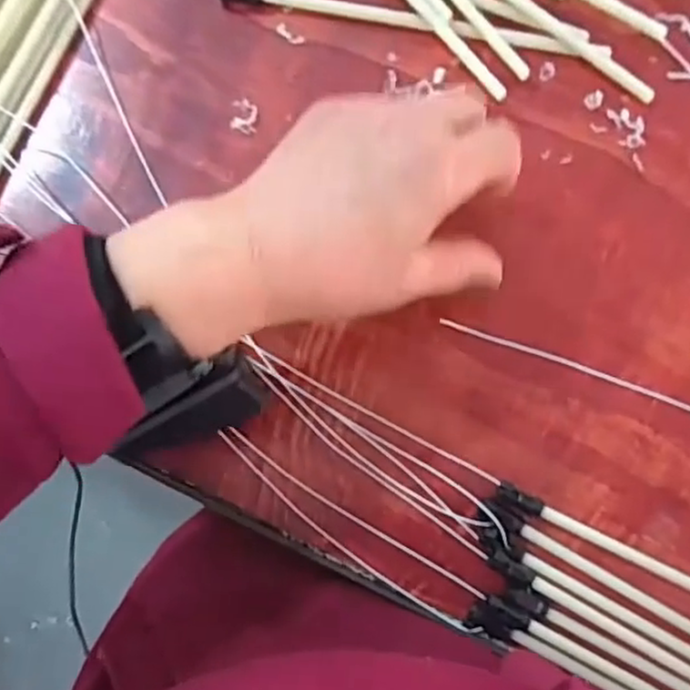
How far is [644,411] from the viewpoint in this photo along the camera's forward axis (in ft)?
1.156

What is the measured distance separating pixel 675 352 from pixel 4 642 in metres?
1.020

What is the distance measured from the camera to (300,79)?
1.295ft

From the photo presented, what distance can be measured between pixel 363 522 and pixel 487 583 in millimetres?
70

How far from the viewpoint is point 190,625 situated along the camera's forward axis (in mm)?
375

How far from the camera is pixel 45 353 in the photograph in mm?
245

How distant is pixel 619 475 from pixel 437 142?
0.188 m

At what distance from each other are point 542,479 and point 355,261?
155mm

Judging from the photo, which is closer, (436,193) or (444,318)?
(436,193)

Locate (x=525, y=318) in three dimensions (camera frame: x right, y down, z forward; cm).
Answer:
(9.2, -1.1, 36.2)

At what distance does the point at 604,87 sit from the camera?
14.86 inches

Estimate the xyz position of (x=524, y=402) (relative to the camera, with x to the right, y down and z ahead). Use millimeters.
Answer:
(91, 31, 352)

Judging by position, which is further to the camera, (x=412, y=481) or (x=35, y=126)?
(x=35, y=126)

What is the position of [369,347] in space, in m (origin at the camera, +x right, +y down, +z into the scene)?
(0.013, 0.003, 0.367)

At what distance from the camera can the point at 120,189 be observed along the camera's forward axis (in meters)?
0.388

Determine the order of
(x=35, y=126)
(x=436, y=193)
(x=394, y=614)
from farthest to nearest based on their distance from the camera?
(x=35, y=126) > (x=394, y=614) > (x=436, y=193)

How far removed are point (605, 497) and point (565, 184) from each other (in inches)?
6.29

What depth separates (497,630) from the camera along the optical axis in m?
0.330

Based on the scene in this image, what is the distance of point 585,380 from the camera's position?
0.355 metres

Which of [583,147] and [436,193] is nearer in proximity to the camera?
[436,193]

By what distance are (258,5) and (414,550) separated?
29.2 centimetres

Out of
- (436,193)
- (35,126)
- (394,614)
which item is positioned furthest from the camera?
(35,126)

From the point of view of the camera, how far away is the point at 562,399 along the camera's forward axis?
13.91 inches
